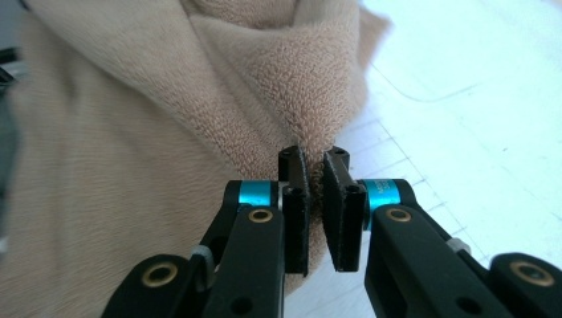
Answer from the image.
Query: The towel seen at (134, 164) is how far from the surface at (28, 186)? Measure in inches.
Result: 2.7 in
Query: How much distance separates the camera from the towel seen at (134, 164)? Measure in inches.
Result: The towel seen at (134, 164) sits about 7.6 in away.
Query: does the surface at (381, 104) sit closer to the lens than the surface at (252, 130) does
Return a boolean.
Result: False
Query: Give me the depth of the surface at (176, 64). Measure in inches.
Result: It's 6.7 in away.
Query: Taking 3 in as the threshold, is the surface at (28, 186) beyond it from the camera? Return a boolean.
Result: True
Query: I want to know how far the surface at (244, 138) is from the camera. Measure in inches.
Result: Around 5.9 in.
